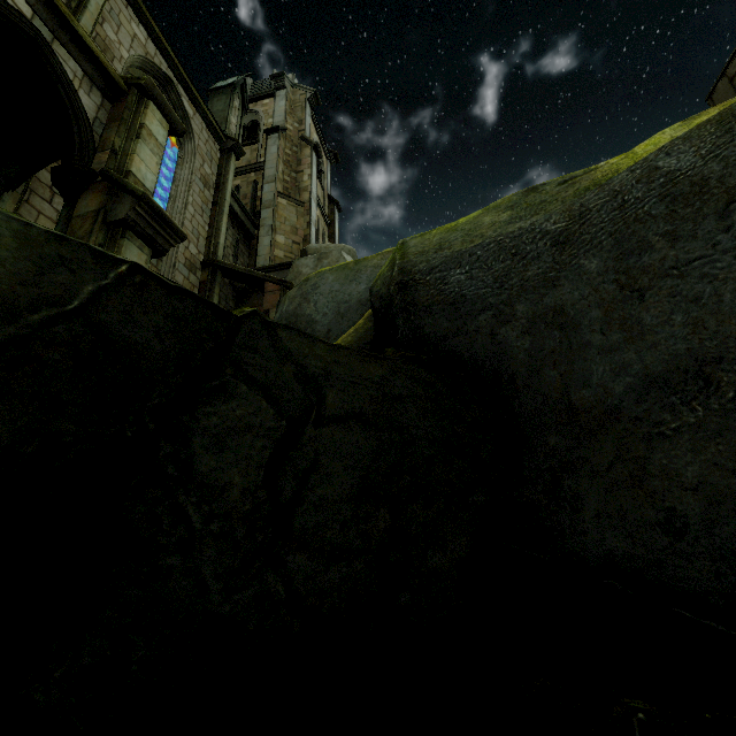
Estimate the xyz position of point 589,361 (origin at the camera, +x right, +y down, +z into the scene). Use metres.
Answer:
(1.76, -0.05, 2.92)

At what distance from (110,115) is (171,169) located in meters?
8.50

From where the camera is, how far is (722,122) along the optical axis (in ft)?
9.00

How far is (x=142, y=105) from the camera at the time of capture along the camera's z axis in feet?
21.1

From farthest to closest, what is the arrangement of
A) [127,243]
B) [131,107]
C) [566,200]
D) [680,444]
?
1. [131,107]
2. [127,243]
3. [566,200]
4. [680,444]

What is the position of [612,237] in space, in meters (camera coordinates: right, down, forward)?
(1.97, -1.05, 2.97)

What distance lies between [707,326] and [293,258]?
54.6ft

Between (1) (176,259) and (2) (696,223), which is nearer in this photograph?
(2) (696,223)

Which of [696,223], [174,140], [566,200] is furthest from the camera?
[174,140]

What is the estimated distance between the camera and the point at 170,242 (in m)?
5.75

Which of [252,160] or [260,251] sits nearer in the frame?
[260,251]

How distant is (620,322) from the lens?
9.32ft

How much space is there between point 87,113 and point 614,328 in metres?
8.06

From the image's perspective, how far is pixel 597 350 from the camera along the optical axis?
9.50 feet

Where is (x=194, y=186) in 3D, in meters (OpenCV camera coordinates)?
(-6.28, -6.58, 13.36)

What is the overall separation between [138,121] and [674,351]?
26.7 feet

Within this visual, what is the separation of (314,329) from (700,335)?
15.1 feet

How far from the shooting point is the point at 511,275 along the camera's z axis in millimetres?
3311

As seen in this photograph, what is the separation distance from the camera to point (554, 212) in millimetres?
3277

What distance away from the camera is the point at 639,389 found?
271 centimetres

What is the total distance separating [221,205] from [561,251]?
1436cm

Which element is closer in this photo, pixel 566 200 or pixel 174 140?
pixel 566 200

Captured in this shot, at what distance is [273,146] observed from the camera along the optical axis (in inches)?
760
